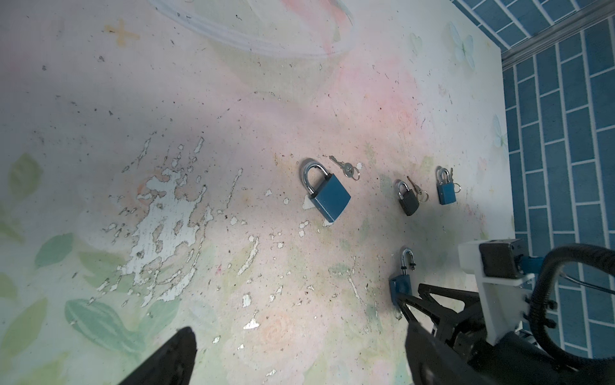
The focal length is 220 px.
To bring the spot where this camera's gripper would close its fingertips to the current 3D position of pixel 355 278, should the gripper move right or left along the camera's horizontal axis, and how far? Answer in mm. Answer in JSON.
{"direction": "right", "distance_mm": 77}

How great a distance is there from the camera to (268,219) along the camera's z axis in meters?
0.242

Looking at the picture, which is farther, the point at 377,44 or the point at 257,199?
the point at 377,44

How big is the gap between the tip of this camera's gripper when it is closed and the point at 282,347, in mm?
171

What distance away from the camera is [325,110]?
292mm

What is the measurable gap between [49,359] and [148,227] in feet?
0.344

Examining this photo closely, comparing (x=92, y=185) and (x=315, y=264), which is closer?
(x=92, y=185)

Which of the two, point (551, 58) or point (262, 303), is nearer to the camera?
point (262, 303)

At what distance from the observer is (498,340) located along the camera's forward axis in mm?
196

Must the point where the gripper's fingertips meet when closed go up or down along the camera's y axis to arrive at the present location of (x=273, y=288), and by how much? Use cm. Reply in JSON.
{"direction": "down", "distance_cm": 2.9}

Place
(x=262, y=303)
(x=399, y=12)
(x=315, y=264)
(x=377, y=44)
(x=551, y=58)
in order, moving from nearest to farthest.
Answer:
(x=262, y=303) < (x=315, y=264) < (x=377, y=44) < (x=399, y=12) < (x=551, y=58)

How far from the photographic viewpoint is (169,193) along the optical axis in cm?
19.9

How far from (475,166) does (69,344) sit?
678 millimetres

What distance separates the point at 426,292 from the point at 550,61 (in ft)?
2.443

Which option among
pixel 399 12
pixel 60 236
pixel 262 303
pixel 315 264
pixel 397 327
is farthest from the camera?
pixel 399 12

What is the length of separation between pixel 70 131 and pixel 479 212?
660 mm

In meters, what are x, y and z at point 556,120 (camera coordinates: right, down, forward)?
(0.663, -0.219, 0.559)

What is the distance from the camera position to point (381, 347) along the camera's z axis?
308 mm

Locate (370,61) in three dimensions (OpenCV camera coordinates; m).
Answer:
(0.113, -0.221, 0.343)

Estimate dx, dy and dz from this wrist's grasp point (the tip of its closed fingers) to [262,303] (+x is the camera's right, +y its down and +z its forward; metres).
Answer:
(-0.039, 0.042, 0.138)

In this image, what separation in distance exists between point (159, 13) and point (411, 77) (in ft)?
1.273

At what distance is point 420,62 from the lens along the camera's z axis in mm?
410

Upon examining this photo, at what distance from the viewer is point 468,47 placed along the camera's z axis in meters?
0.510

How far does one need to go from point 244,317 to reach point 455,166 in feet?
1.556

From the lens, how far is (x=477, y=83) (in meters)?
0.519

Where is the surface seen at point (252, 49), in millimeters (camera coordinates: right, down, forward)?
(-54, -173, 249)

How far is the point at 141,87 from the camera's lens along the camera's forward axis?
19.5 centimetres
